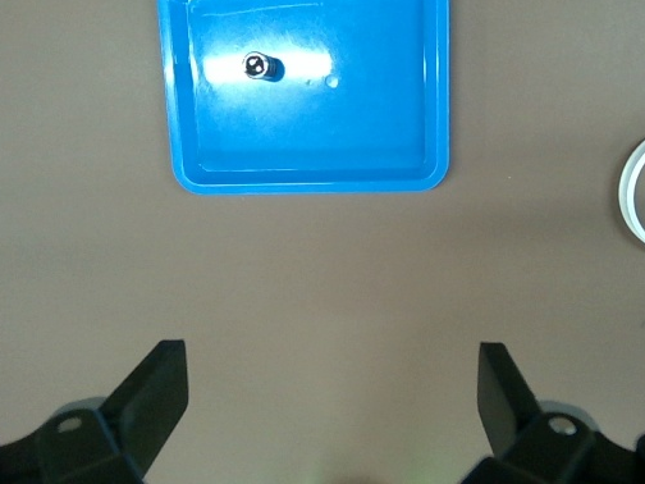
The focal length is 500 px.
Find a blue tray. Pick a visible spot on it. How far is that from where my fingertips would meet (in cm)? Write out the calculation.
Where the fingertips would meet: pixel (332, 369), depth ≈ 16.4 cm
Blue tray: pixel (347, 115), depth ≈ 60.6 cm
Forward = object depth − fingertip depth = 60.6 − 16.4 = 44.2 cm
Right of the fingertips ≈ -0.9 cm
Down from the fingertips ≈ -14.3 cm
Straight-line distance = √(forward² + right² + down²) = √(44.2² + (-0.9)² + (-14.3)²) = 46.5 cm
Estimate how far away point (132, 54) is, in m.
0.608
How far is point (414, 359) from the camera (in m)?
0.656
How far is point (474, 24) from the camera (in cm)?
58.2
